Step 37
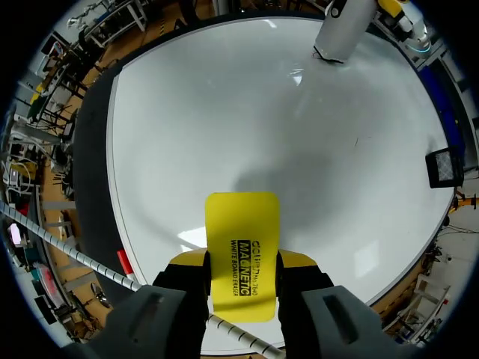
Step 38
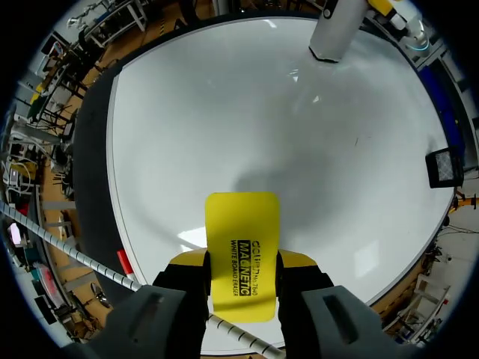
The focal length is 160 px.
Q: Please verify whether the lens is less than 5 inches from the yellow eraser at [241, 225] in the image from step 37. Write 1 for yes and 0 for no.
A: 1
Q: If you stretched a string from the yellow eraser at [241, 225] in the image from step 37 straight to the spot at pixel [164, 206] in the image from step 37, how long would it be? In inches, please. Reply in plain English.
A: It comes to 4.5 inches.
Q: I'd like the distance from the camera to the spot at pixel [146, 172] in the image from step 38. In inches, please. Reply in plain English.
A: The depth is 6.7 inches.
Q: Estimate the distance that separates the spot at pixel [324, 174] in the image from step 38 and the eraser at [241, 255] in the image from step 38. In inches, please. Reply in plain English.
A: Close to 5.0 inches.
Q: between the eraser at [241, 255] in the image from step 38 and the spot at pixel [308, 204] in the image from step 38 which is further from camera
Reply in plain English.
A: The spot at pixel [308, 204] in the image from step 38 is further away.
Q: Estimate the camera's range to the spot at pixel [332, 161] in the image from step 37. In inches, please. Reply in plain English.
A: The spot at pixel [332, 161] in the image from step 37 sits about 6.3 inches away.
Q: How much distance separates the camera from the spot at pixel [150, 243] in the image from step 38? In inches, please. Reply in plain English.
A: The camera is 6.4 inches from the spot at pixel [150, 243] in the image from step 38.
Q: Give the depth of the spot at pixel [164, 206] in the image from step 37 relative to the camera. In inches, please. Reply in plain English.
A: The camera is 6.5 inches from the spot at pixel [164, 206] in the image from step 37.
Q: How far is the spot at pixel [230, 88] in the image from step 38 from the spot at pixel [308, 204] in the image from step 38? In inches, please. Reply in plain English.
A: Roughly 6.6 inches.
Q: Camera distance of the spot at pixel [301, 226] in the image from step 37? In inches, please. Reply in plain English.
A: The depth is 6.2 inches.
